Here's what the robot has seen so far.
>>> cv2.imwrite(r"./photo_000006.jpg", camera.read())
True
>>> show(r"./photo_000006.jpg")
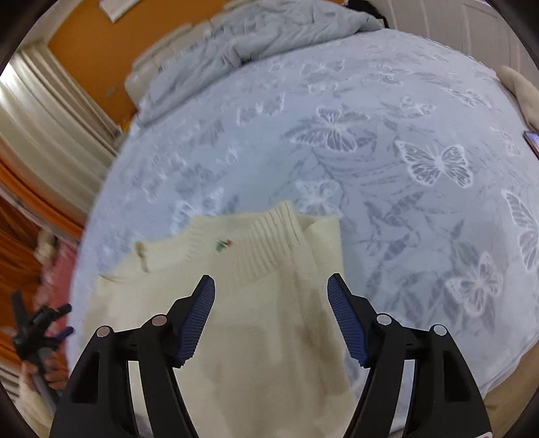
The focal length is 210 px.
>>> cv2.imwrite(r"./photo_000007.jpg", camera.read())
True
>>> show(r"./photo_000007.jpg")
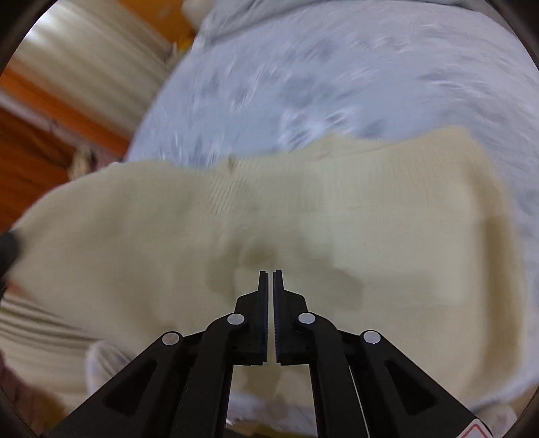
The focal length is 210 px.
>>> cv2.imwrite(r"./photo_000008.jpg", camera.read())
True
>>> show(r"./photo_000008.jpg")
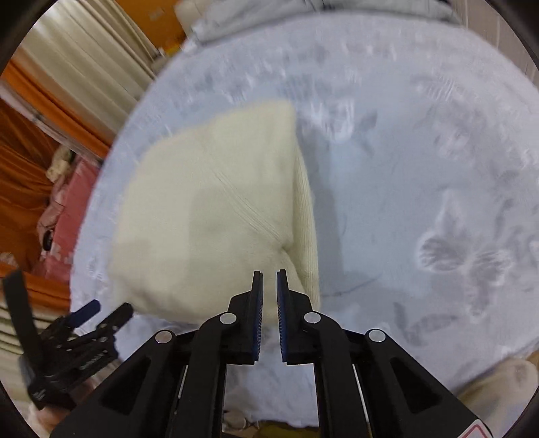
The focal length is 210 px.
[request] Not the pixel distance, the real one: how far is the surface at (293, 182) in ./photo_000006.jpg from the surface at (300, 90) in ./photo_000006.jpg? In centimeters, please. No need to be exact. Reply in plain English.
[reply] Around 30 centimeters, point to point.
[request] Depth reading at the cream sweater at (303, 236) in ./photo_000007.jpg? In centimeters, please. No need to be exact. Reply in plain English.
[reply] Close to 20 centimeters.
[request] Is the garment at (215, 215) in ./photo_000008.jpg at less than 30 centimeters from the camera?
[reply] Yes.
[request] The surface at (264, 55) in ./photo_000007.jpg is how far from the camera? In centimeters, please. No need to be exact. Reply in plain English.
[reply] It's roughly 37 centimeters from the lens.
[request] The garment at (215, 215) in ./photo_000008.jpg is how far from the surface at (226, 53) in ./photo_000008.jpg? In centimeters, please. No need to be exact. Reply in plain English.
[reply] Looks like 70 centimeters.
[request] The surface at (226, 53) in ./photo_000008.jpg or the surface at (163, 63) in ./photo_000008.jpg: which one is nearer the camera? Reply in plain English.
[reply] Going with the surface at (226, 53) in ./photo_000008.jpg.
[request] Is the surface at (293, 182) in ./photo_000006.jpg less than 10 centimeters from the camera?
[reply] No.
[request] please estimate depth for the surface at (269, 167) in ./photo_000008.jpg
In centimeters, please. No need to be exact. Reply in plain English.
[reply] Estimated at 18 centimeters.
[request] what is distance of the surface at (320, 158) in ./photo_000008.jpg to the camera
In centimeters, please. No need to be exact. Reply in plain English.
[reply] It's about 24 centimeters away.
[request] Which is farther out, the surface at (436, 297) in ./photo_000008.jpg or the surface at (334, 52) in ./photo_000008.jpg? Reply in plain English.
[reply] My answer is the surface at (334, 52) in ./photo_000008.jpg.
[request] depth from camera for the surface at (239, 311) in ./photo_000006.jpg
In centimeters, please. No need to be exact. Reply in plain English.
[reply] That's 21 centimeters.
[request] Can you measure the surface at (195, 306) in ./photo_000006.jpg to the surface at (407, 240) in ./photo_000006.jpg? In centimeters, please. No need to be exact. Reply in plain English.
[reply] Looks like 20 centimeters.
